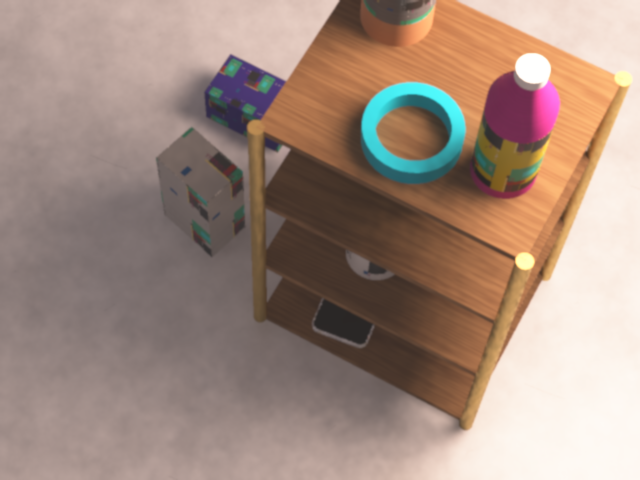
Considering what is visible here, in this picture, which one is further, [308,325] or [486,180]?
[308,325]

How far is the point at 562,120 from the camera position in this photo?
5.013 ft

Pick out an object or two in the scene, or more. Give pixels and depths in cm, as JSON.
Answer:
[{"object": "box", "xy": [201, 191], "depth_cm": 186.0}, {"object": "bottle", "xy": [515, 129], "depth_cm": 136.7}]

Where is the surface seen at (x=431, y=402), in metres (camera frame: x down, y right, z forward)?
(0.206, 0.141, 1.912)

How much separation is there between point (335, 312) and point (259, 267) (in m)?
0.18

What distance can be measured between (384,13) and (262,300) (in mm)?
510

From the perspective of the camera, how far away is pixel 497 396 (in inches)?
75.91

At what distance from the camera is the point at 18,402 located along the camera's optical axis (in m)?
1.91

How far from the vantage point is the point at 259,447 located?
6.203 feet

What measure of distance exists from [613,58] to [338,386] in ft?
2.09

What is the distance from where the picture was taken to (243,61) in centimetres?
205.1

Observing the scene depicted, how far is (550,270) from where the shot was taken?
1.97 m

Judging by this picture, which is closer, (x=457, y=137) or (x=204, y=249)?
(x=457, y=137)

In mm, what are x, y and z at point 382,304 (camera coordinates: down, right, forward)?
(77, 74, 1790)

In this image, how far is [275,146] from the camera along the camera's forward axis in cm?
205.6

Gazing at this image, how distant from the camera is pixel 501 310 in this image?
1.56 meters

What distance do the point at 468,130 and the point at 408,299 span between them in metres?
0.33
